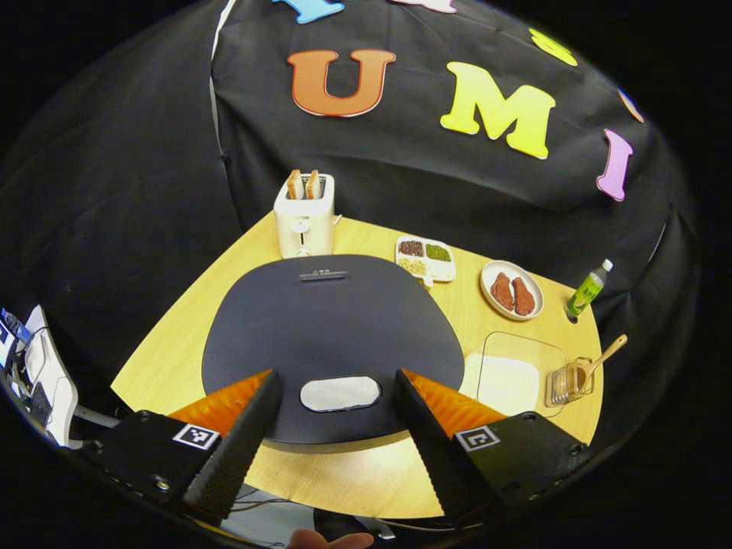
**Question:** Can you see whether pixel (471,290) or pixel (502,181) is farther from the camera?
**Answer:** Pixel (502,181).

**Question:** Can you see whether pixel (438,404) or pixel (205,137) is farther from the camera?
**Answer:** Pixel (205,137).

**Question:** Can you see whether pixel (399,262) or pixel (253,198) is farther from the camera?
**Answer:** Pixel (253,198).

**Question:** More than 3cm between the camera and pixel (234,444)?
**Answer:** Yep.

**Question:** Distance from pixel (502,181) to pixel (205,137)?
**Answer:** 94cm.

